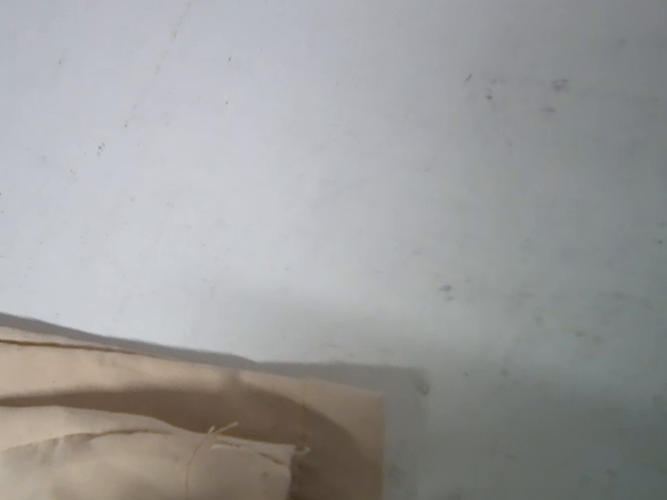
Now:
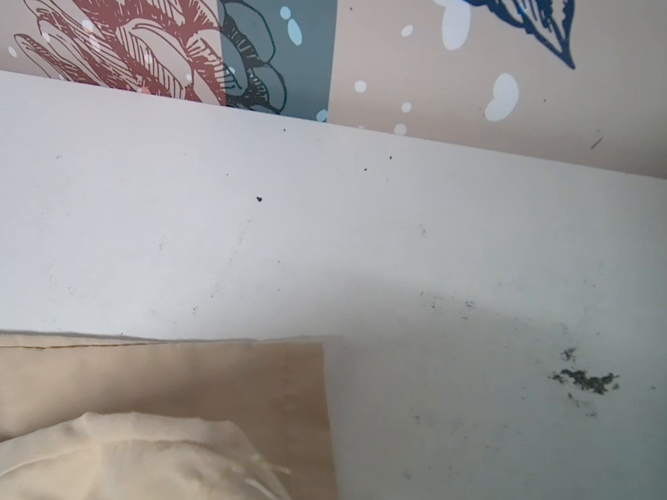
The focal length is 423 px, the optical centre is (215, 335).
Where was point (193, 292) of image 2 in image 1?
[100, 123]
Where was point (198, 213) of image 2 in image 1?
[116, 6]
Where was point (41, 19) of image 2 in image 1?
out of view
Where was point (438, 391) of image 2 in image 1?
[490, 242]
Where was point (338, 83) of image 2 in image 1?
out of view
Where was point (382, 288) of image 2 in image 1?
[400, 79]
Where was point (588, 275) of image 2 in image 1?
out of view
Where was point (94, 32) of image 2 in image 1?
out of view
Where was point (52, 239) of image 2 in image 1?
out of view
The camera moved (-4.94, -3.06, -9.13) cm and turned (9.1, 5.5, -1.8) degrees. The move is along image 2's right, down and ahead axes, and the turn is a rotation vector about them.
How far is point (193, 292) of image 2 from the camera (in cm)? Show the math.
Match in image 1: (100, 123)
Lens distortion: small, but non-square pixels can throw off triangulation
Depth by eye ≈ 27.5 cm
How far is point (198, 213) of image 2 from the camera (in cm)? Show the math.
Match in image 1: (116, 6)
Lens distortion: small, but non-square pixels can throw off triangulation
Depth by eye ≈ 30.2 cm
